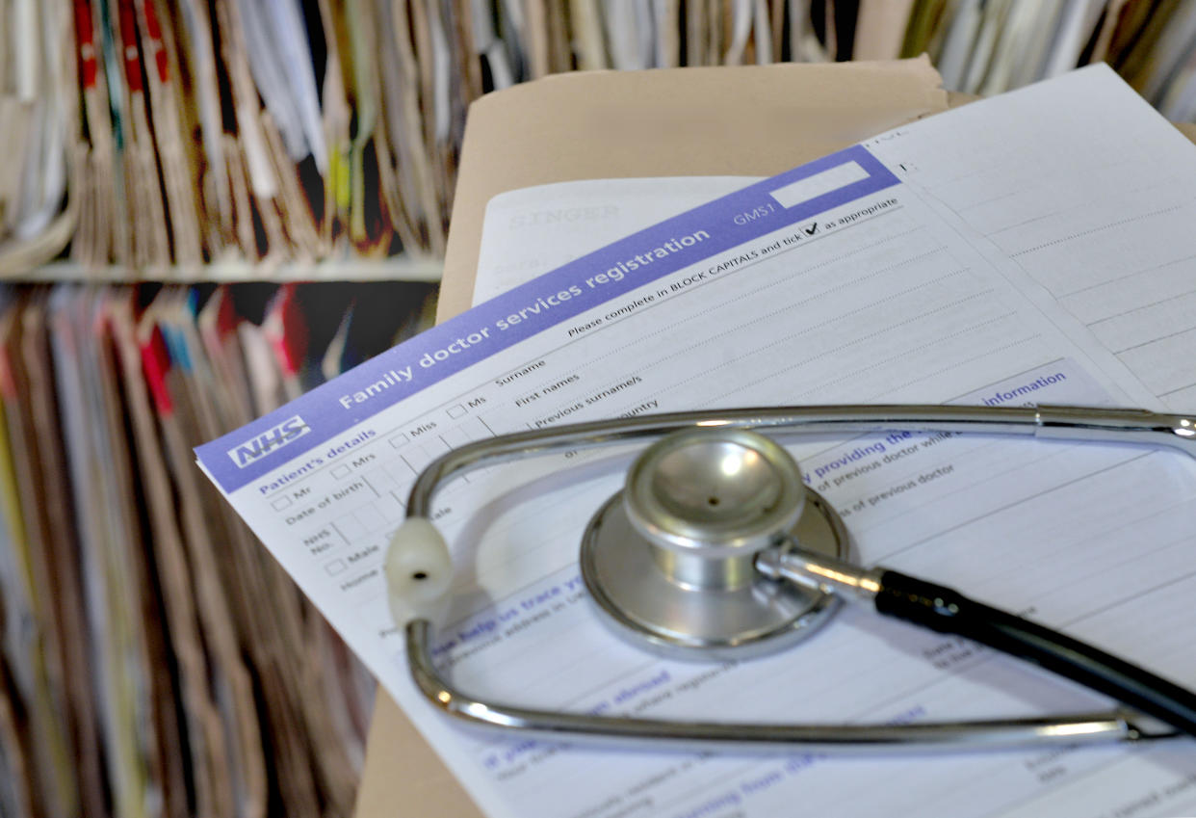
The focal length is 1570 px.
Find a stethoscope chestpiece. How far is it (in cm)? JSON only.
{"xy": [710, 546], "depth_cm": 25.8}
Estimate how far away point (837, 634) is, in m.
0.27
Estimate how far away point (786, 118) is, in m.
0.39
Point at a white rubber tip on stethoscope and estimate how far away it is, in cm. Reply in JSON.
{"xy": [418, 573], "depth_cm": 26.7}
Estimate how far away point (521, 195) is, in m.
0.37
